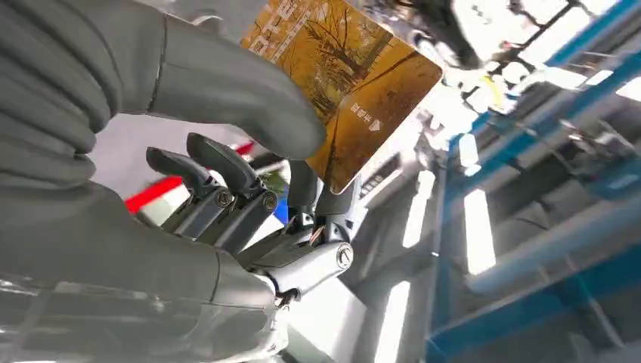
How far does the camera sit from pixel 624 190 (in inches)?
69.50

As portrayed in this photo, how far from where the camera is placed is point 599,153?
181.3 cm

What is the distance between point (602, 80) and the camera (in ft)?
11.241

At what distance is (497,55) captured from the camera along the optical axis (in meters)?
1.797
